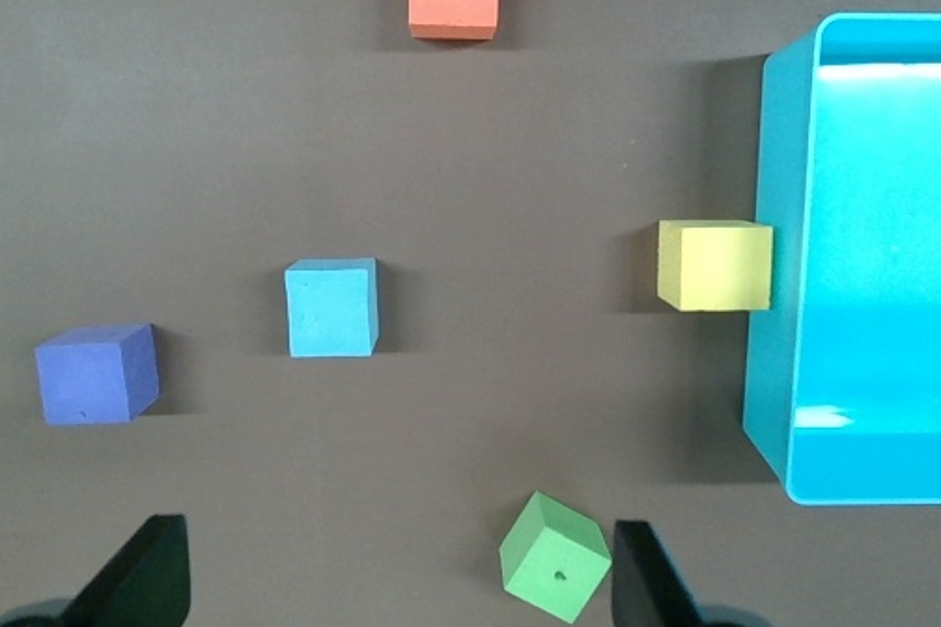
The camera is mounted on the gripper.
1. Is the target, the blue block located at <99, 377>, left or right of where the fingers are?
left
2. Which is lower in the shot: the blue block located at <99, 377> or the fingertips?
the fingertips
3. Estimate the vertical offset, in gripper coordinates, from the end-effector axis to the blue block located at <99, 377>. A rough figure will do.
6cm down
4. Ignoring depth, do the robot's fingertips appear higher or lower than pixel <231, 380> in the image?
lower
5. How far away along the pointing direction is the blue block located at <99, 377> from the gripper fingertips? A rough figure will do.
35cm
